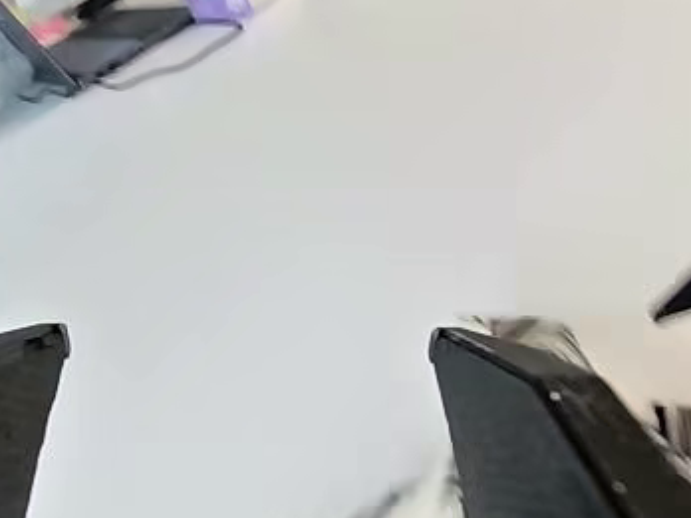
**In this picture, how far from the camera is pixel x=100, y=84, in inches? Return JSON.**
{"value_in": 29.9}

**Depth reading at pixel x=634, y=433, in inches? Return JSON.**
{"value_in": 2.6}

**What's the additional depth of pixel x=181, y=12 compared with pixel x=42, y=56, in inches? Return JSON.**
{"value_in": 4.5}

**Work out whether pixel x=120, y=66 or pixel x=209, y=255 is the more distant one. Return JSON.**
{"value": "pixel x=120, y=66"}

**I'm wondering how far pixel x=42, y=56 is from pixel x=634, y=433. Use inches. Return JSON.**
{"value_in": 33.6}

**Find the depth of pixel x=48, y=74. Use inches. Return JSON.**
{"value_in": 30.8}

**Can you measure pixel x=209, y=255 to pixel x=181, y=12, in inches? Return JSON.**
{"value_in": 23.7}

